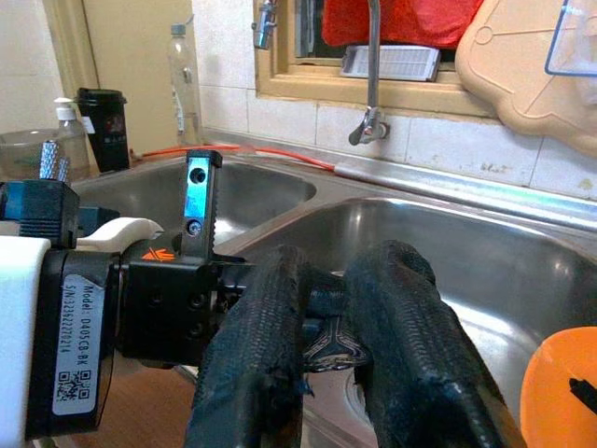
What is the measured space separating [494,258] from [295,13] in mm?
600

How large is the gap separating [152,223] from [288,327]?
121 millimetres

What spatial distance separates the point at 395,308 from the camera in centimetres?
6.9

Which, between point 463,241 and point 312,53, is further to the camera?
point 312,53

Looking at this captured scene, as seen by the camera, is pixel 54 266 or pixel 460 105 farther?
pixel 460 105

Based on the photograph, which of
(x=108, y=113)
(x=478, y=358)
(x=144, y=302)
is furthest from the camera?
(x=108, y=113)

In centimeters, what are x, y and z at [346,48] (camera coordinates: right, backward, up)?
(9.0, -71.5, 32.7)

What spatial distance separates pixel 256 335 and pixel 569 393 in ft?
0.821

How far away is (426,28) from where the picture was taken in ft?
1.935

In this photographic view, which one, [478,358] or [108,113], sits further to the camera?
[108,113]

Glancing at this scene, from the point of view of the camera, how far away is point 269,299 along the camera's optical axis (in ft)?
0.229

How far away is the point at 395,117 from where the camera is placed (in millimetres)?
628

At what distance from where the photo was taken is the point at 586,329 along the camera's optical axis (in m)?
0.255

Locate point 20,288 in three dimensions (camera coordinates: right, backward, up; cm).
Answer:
(-6.7, -9.0, -1.7)

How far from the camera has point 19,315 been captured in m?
0.090

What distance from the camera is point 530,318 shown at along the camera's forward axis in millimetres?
472

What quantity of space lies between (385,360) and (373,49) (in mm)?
581

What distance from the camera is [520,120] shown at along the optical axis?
0.500m

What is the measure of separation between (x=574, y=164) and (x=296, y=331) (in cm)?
57.1

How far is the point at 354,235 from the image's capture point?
57.8 centimetres

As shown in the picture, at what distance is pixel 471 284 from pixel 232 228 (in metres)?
0.469

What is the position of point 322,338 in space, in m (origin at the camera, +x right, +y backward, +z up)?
(0.006, -0.090, -0.029)

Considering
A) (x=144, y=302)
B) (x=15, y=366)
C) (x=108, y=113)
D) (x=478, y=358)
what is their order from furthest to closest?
(x=108, y=113) → (x=144, y=302) → (x=15, y=366) → (x=478, y=358)
